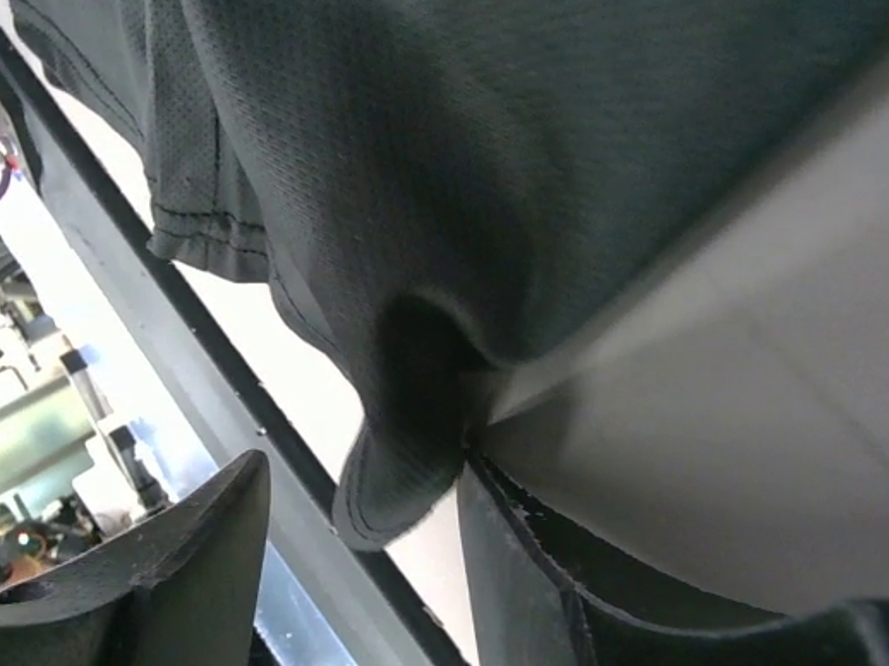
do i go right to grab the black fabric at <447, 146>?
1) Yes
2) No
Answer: 1
